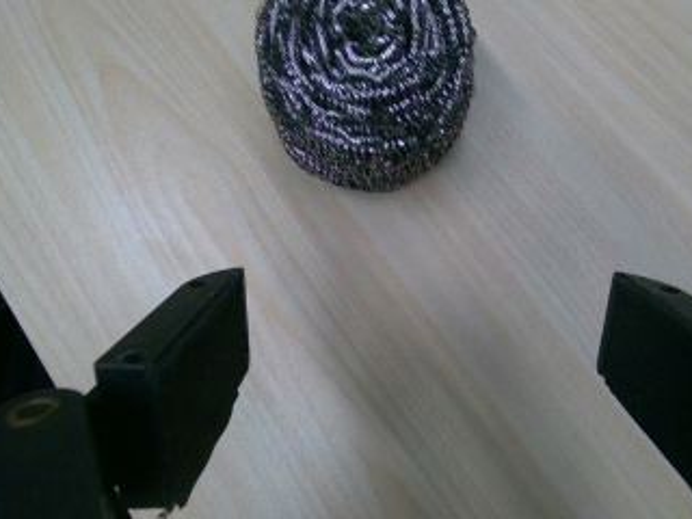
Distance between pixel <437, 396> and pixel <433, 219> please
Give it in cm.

5.3 centimeters

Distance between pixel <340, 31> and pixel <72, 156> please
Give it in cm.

10.5 centimeters

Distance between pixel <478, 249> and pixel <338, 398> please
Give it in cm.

6.1 centimeters

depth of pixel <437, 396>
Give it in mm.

136 millimeters

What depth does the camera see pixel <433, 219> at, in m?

0.143 meters

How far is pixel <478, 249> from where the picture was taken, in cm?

14.0 centimeters

